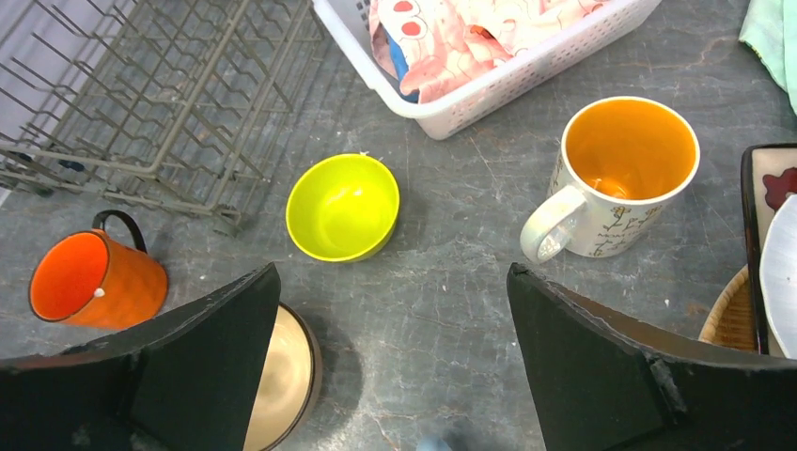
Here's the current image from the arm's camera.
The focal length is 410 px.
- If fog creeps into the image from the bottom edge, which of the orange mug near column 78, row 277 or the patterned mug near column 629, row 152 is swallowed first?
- the orange mug
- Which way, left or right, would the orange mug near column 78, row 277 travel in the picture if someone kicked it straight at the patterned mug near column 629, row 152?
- right
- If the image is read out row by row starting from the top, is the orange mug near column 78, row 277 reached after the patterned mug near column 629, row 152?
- yes
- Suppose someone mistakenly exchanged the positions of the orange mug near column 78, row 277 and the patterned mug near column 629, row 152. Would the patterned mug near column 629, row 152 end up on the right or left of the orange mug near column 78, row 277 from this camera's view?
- left
